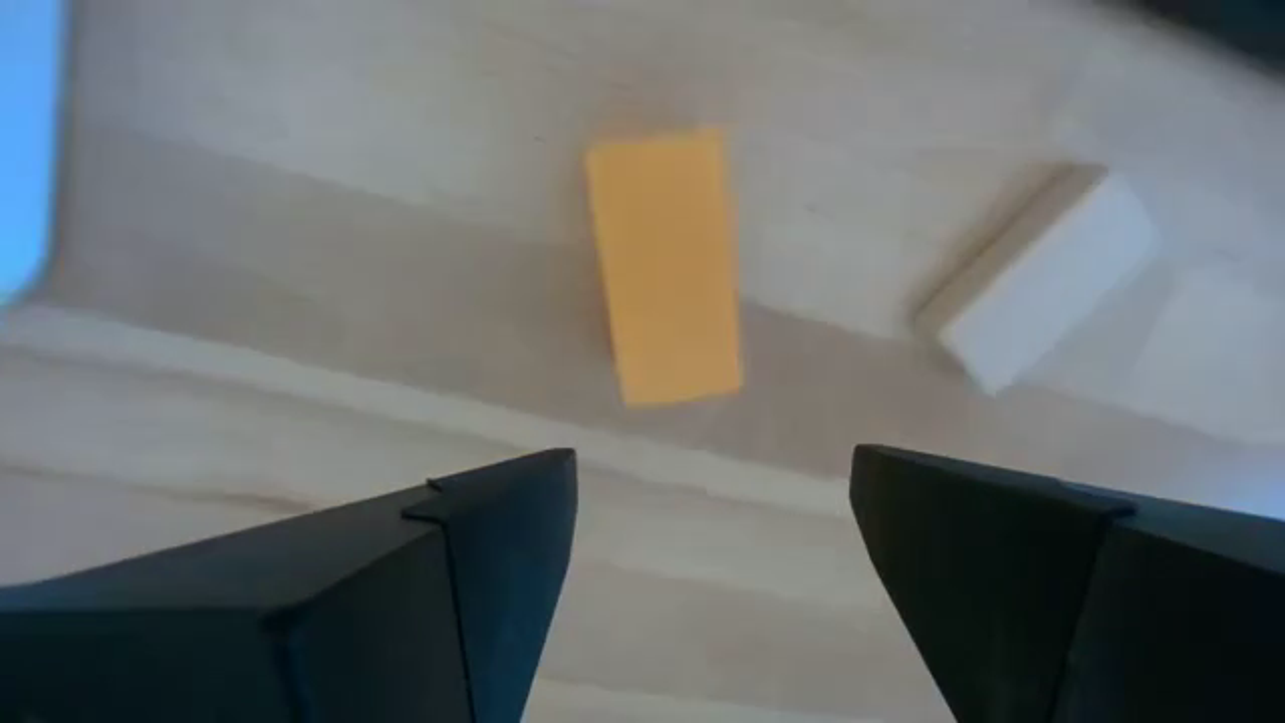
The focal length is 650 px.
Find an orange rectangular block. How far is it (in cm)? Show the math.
Pixel: (657, 177)
Edges: (653, 140), (688, 399)
Span in the image = sqrt((688 - 653)**2 + (399 - 140)**2) = 261 px
Physical span ~ 6.0 cm
Distance = focal length * physical span / span in the image = 650 * 6.0 / 261 = 14.9 cm
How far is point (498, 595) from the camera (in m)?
0.072
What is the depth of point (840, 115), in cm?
16.7
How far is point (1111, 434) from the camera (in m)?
0.223
